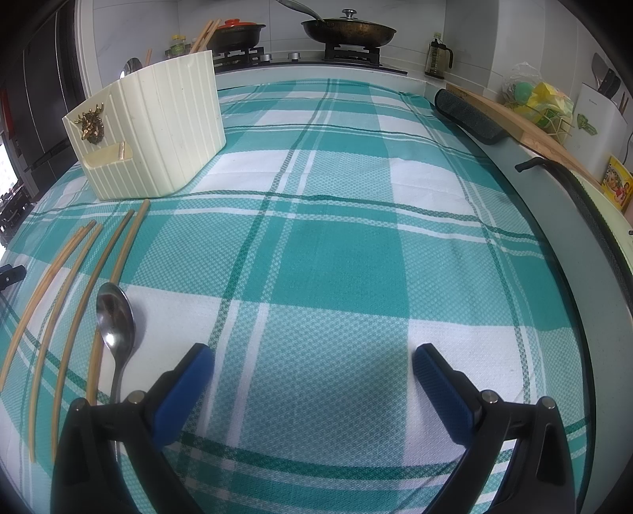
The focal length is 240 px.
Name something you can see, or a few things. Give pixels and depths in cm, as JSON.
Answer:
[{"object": "cream ribbed utensil holder", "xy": [158, 131], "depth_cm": 14.4}, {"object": "steel spoon", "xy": [115, 320], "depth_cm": 9.9}]

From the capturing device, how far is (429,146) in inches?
10.03

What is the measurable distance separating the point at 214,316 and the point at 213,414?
52 mm

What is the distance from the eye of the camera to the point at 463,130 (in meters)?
0.294

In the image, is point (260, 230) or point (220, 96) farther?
point (220, 96)

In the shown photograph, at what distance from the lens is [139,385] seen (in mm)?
95

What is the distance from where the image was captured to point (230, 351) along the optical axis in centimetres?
11.1

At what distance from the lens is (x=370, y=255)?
14.6cm

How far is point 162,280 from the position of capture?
136 mm

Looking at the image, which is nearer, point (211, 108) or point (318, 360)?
point (318, 360)

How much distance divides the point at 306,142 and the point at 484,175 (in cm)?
22.2

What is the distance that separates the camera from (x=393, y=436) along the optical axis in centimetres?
8.5

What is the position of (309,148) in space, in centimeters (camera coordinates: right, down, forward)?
(-0.3, -13.3, 23.4)

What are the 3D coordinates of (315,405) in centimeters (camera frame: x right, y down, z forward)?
(0.2, 5.8, 9.6)

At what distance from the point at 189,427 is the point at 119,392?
0.050 m

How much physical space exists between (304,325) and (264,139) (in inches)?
9.19

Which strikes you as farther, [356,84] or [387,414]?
[356,84]

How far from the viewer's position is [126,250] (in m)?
0.150
